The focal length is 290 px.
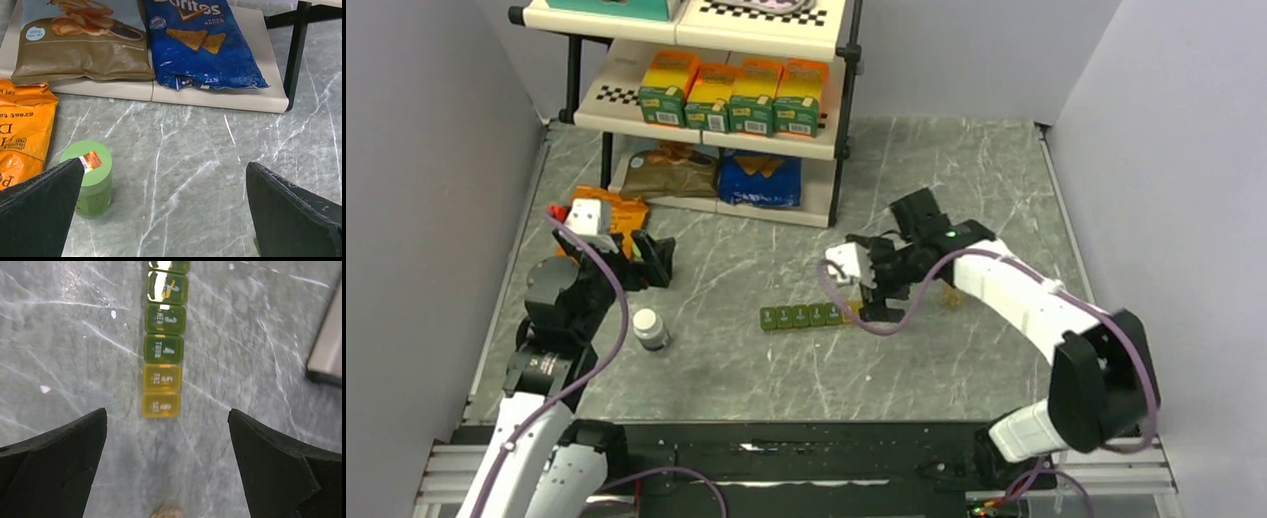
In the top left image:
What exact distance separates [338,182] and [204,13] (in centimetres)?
36.9

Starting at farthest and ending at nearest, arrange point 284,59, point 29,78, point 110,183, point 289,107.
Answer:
point 284,59
point 289,107
point 29,78
point 110,183

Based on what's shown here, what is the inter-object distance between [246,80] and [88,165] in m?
0.270

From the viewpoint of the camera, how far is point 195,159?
42.9 centimetres

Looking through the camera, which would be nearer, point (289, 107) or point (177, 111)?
point (177, 111)

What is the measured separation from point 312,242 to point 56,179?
0.312ft

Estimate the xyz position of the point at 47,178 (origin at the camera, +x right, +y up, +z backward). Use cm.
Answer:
(-4.8, -1.9, -11.4)

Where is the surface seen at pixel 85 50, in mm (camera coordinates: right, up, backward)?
(-121, 109, -415)

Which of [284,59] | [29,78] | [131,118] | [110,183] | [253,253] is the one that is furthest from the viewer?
[284,59]

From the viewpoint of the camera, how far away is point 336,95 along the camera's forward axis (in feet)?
1.849

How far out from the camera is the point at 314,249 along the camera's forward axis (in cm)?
7.5

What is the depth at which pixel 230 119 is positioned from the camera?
1.580 feet

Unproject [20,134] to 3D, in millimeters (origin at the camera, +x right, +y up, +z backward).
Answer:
(-188, -8, -367)

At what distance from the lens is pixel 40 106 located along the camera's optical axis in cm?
40.5

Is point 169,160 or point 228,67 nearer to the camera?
point 169,160

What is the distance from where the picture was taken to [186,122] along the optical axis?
1.516 ft

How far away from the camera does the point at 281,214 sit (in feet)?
0.324

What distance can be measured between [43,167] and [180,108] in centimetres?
22.1

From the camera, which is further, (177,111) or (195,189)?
(177,111)

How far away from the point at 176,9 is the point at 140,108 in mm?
195

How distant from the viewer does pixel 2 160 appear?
0.332 metres

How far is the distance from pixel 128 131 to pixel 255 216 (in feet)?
1.055

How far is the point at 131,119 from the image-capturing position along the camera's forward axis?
44.6 cm
